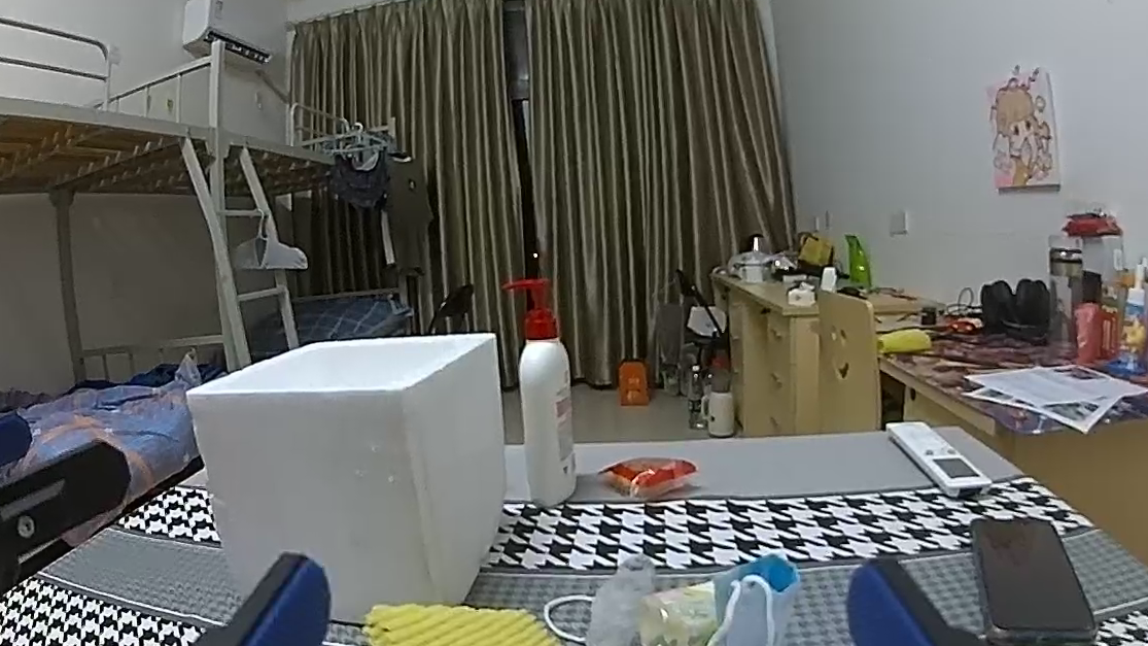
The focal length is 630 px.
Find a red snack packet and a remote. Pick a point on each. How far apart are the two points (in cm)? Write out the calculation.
Red snack packet: pixel (647, 474), depth ≈ 56.1 cm
Remote: pixel (937, 454), depth ≈ 55.0 cm
Gap in the image plane ≈ 29.0 cm
Depth gap = 56.1 − 55.0 = 1.1 cm
Distance = √(gap in the image plane² + depth gap²) = √(29.0² + 1.1²) = 29.0 cm
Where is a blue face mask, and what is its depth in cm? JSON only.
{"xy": [750, 616], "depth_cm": 26.5}
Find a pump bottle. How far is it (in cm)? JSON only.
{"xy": [547, 415], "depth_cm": 54.3}
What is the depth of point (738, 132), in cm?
374.4
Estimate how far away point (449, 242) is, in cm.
401.9
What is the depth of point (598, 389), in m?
4.060
